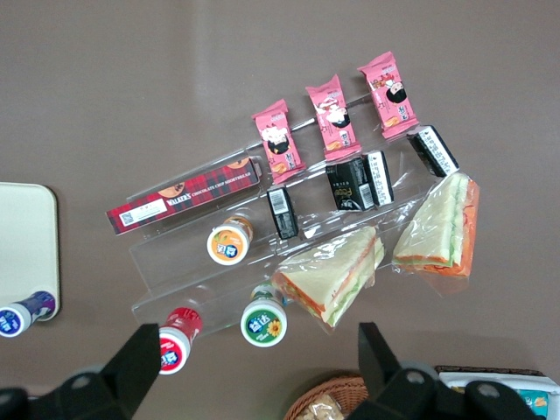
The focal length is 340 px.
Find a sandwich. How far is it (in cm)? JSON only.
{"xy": [324, 277], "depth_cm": 38.9}
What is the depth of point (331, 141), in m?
0.529
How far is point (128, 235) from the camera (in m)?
0.628
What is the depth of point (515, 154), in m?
0.585
